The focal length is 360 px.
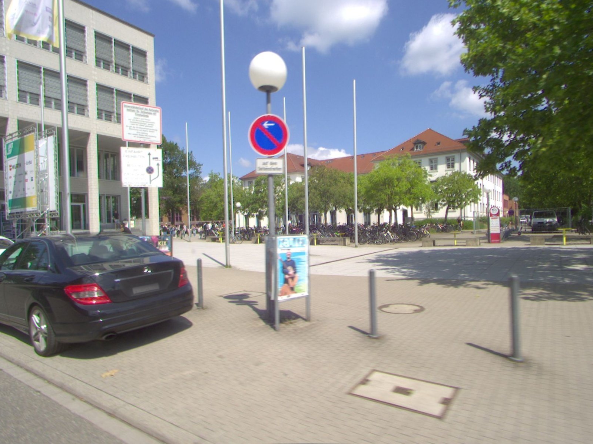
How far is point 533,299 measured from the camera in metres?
6.22

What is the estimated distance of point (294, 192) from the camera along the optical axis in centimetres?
3207

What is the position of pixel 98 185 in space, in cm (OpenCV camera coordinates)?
(-1652, -294, 3096)

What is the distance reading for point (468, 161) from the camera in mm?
53994

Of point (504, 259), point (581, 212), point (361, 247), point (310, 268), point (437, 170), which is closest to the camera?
point (310, 268)

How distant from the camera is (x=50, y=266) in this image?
217 inches

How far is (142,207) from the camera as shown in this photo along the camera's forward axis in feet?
246

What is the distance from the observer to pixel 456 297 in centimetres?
685

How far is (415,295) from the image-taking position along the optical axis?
7224 mm

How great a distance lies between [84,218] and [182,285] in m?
35.9

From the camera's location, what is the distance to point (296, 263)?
517cm

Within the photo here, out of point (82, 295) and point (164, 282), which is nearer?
point (82, 295)

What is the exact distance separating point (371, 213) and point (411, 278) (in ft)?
139

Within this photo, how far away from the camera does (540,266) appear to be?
33.5ft

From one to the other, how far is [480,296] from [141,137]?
7.22 meters

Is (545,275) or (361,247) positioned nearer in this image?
(545,275)

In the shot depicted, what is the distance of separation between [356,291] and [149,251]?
435cm

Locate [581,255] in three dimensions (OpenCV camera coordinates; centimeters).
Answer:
(973, 109, 1214)

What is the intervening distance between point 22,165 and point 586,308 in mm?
19473

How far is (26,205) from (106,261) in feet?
46.7

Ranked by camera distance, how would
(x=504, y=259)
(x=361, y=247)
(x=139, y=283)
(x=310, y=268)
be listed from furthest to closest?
(x=361, y=247), (x=504, y=259), (x=310, y=268), (x=139, y=283)

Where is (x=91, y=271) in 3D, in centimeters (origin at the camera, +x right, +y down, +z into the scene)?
(-242, 57, 435)

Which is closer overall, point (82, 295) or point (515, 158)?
point (82, 295)
